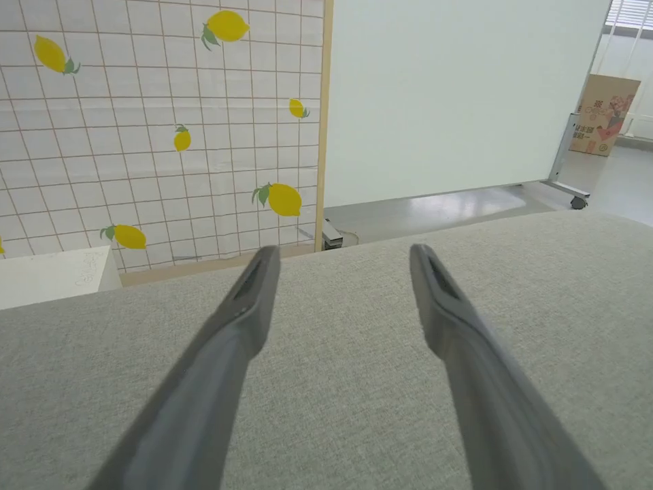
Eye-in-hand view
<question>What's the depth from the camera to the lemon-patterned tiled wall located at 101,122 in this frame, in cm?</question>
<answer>about 58.9 cm</answer>
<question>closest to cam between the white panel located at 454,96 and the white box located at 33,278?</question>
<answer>the white box</answer>
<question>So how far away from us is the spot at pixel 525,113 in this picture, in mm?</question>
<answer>about 1225 mm</answer>
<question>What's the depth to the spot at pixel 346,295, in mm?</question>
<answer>about 263 mm</answer>
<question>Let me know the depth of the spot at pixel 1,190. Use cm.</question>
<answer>about 58.0 cm</answer>
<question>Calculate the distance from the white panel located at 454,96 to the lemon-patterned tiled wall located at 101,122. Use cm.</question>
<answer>about 98.6 cm</answer>
